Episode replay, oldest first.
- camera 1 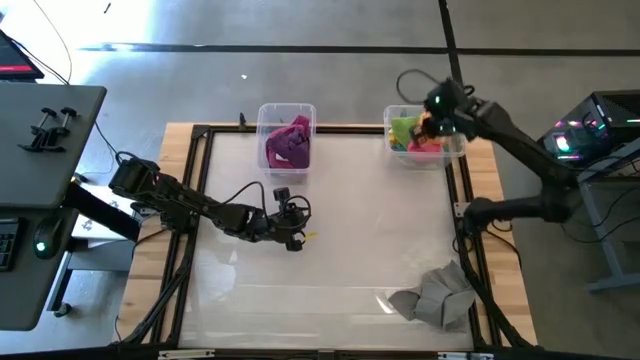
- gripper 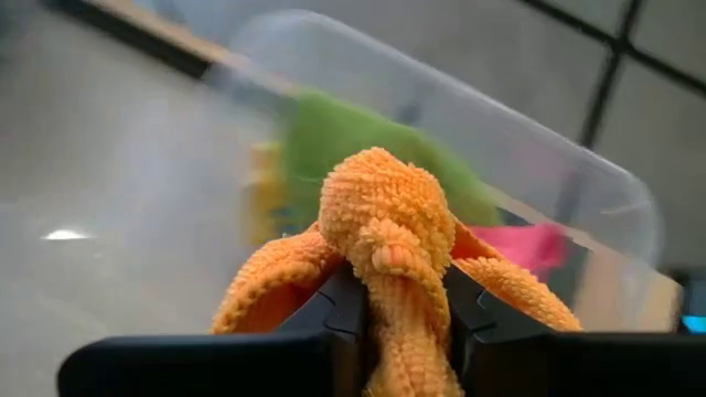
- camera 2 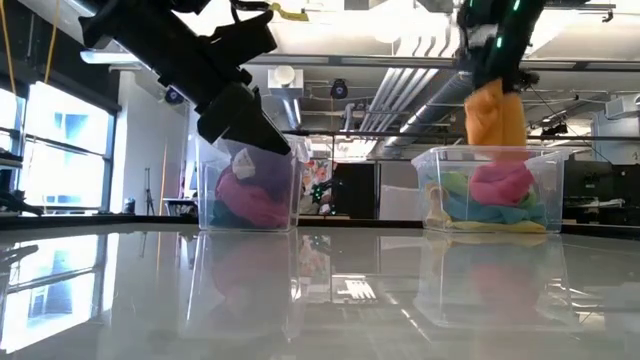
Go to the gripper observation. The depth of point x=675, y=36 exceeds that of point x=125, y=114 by 126 cm.
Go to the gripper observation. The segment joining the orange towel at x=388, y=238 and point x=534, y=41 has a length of 172 cm.
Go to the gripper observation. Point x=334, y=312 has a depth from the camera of 7 cm.
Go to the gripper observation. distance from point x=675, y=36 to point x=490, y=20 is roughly 87 cm
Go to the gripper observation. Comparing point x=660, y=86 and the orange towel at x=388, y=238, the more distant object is point x=660, y=86.
